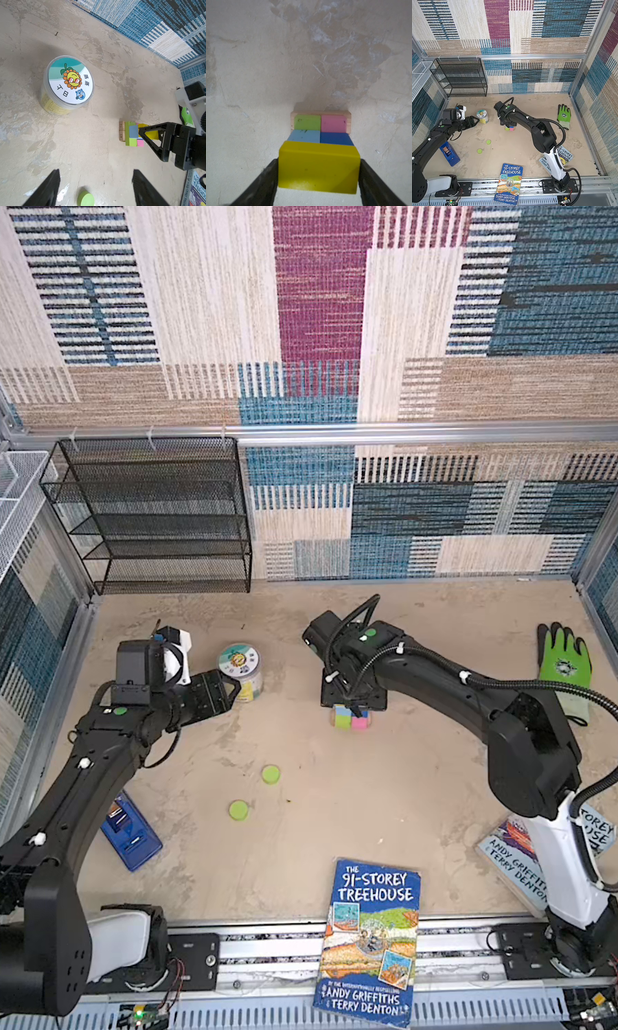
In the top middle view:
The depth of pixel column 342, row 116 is 130 mm.
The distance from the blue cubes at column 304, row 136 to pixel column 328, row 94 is 64 mm.
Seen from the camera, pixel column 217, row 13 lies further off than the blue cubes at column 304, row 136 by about 41 mm.
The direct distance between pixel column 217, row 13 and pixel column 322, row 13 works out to 131 mm.
